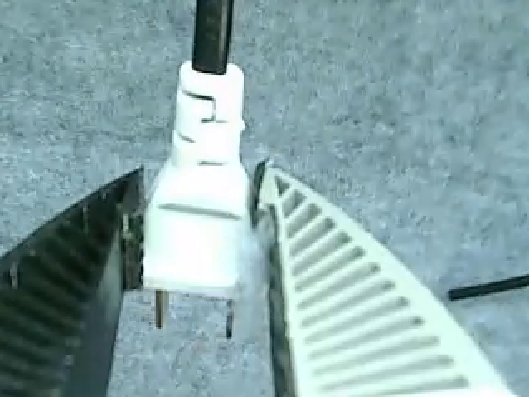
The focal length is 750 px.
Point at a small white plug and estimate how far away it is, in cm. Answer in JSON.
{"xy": [196, 218], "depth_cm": 11.2}
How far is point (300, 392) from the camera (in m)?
0.08
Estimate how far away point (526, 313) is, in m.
0.23
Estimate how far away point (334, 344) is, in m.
0.09
